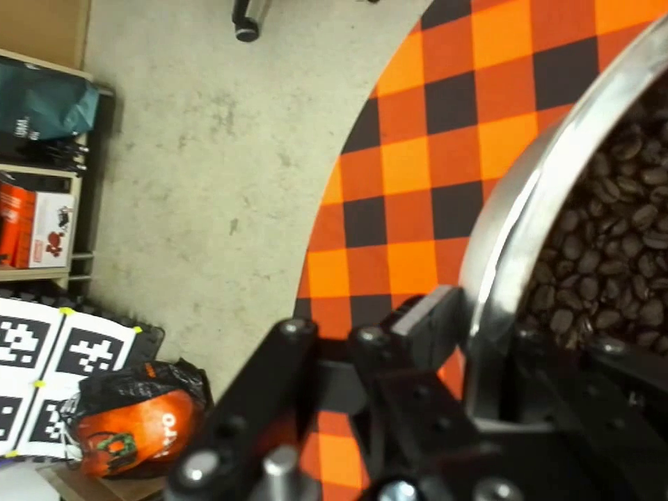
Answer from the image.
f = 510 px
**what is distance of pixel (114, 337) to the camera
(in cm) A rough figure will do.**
It's about 156 cm away.

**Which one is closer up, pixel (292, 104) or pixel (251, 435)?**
Pixel (251, 435) is in front.

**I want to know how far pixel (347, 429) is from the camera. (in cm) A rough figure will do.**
12 cm.

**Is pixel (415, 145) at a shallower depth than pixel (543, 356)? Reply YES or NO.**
NO

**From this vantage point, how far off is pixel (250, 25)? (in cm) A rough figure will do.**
Pixel (250, 25) sits about 142 cm away.

